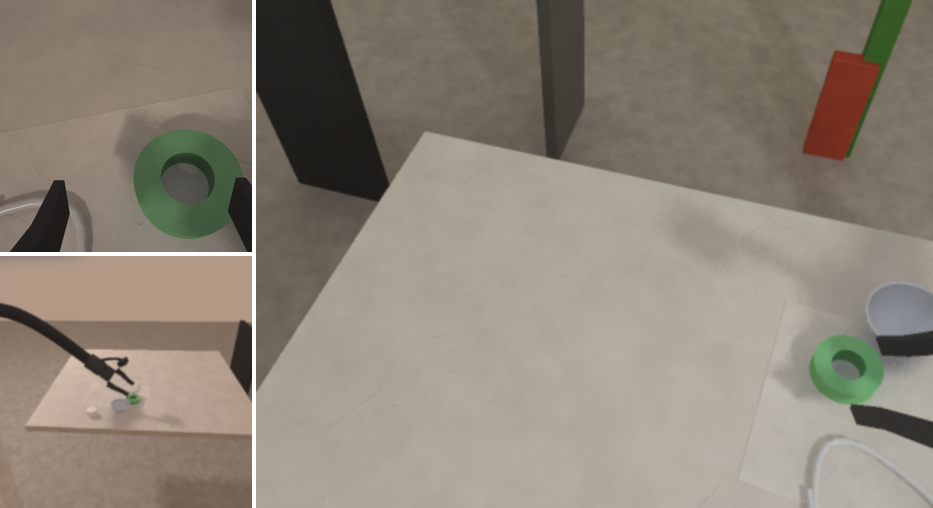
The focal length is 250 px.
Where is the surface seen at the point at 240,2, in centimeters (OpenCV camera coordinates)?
(11.6, -12.5, 24.8)

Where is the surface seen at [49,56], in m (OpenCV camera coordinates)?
(-0.073, -0.067, 0.239)

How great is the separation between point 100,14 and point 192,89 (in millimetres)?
133

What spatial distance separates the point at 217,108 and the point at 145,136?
60 mm

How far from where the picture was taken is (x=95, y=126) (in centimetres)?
19.5

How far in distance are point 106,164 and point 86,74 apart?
0.088 meters

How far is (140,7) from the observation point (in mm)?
260

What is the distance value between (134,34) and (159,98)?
8.0cm

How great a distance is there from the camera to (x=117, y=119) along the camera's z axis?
196 millimetres

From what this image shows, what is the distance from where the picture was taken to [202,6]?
0.251m

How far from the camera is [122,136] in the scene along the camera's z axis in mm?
188

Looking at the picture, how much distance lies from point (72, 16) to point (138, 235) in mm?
223

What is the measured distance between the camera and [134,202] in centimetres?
16.3

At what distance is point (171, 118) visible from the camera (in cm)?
19.1

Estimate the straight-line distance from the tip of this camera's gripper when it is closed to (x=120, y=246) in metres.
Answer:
0.052

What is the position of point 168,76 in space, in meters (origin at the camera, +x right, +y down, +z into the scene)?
(0.036, -0.043, 0.212)

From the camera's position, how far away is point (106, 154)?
0.598 ft

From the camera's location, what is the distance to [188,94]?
0.659 ft

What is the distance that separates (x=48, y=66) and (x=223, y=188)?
18.2 centimetres
